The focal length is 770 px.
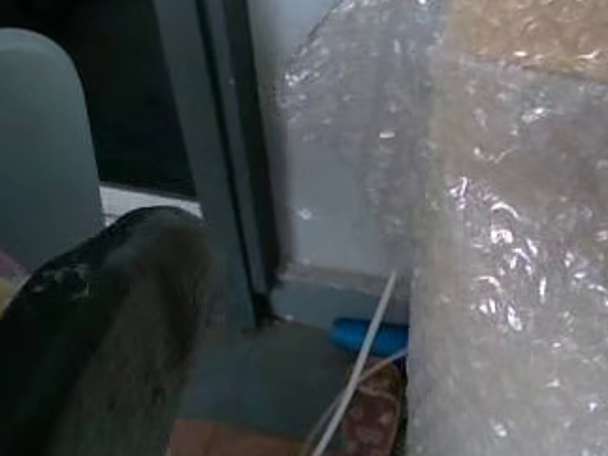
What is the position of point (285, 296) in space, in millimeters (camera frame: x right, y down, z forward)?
(-20, 89, 1018)

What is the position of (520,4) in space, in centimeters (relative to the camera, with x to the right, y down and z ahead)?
(4.2, -4.3, 14.5)

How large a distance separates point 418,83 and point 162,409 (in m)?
0.111

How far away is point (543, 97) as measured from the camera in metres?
0.152

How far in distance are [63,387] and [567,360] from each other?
149 mm

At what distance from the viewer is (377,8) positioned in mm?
170

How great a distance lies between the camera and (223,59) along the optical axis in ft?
2.677

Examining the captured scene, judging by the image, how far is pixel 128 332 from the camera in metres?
0.078

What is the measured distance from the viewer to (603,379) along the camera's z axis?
18.3 cm

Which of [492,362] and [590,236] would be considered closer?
[590,236]

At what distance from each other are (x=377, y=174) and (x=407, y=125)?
0.98 inches

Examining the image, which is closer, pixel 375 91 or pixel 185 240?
pixel 185 240

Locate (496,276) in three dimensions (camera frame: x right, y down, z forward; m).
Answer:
(0.048, 0.012, 0.187)

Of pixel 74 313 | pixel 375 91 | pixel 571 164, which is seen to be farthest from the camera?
pixel 375 91

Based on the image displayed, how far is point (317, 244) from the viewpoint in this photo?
970 mm

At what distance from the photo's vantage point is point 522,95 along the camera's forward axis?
6.07 inches

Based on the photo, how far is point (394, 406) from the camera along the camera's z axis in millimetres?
917

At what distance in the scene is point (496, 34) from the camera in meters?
0.151

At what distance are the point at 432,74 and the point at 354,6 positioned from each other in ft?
0.081

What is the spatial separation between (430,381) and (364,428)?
0.703 metres

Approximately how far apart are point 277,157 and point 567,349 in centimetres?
73.9

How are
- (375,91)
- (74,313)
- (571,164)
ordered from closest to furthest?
(74,313) → (571,164) → (375,91)

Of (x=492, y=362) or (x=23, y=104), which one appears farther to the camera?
(x=23, y=104)
